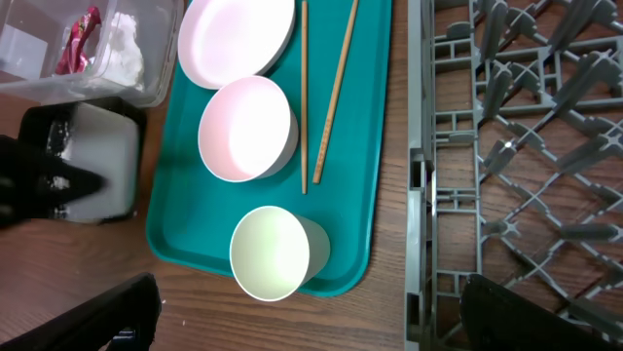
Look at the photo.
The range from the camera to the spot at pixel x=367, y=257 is 0.30 m.
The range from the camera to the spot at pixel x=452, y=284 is 0.28 m.
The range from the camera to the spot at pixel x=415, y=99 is 0.22 m.
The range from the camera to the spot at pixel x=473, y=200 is 0.28 m.
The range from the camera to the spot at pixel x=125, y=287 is 0.08 m.
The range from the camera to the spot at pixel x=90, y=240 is 0.49 m.
